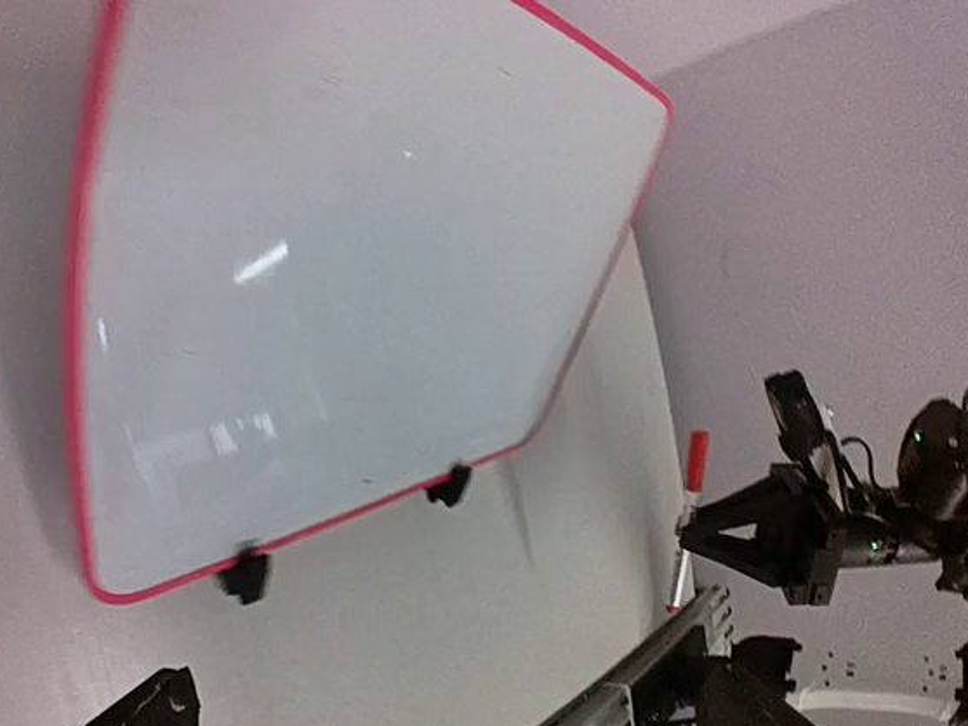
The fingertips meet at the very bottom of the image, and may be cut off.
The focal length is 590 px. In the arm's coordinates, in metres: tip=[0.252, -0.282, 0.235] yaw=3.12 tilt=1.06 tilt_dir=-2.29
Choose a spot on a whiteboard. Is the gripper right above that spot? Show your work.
Whiteboard: pixel (351, 209)
Where the gripper would land: (91, 611)
Offset right in the image ≈ 0.036 m
Offset up in the image ≈ 0.158 m
Image right, in the arm's axes = (cos(yaw), sin(yaw)) = (cos(3.12), sin(3.12)) = (-1.000, 0.022)
Image up, in the arm's axes = (-sin(yaw), cos(yaw)) = (-0.022, -1.000)
Move = offset right × image right + offset up × image up = 0.036 × (-1.000, 0.022) + 0.158 × (-0.022, -1.000) = (-0.039, -0.157) m
Goal = tip + move = (0.252, -0.282) + (-0.039, -0.157) = (0.213, -0.439) m
Length of the move = √((-0.039)² + (-0.157)²) = 0.162 m
Lined up (within 0.02 m)? 0.162 ≥ 0.02, so no
